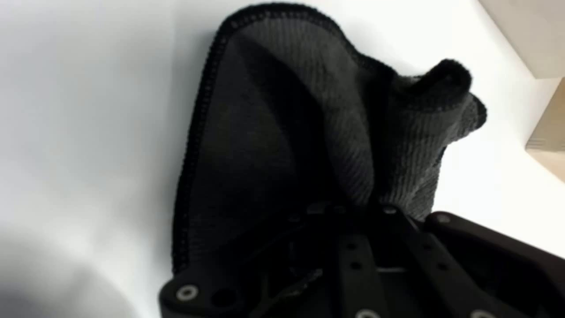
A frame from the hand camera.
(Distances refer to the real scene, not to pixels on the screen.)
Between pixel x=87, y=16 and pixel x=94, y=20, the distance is 3 millimeters.
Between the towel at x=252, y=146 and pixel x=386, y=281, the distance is 75 millimeters.
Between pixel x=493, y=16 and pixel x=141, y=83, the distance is 199 millimeters.
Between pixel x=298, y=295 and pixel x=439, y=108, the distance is 80 millimeters.
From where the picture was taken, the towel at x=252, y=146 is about 138 millimeters away.
